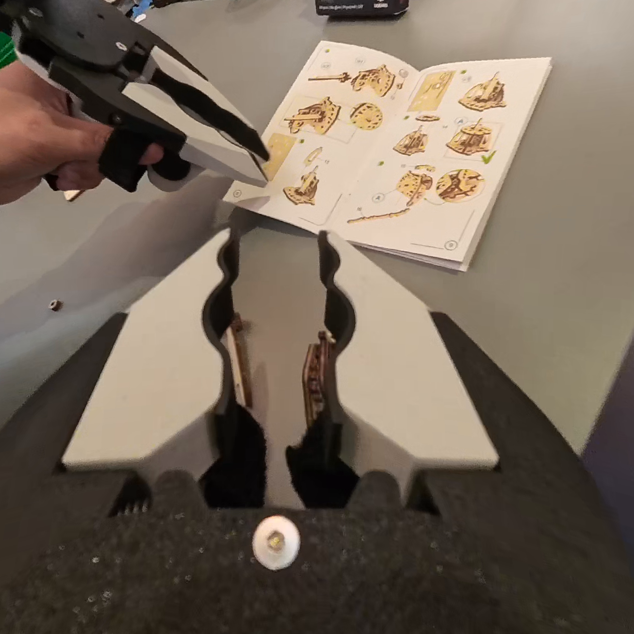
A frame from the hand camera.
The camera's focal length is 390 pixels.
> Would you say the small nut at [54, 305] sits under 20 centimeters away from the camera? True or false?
False
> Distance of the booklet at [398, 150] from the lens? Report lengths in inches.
Close to 10.4 inches.
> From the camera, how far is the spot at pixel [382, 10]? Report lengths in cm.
I'd estimate 32.9 centimeters.
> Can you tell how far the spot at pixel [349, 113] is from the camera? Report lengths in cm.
The camera is 27.5 centimeters from the spot at pixel [349, 113].
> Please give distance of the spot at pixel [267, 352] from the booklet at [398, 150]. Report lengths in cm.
It's about 16.4 centimeters.
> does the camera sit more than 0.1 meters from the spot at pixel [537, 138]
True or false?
True
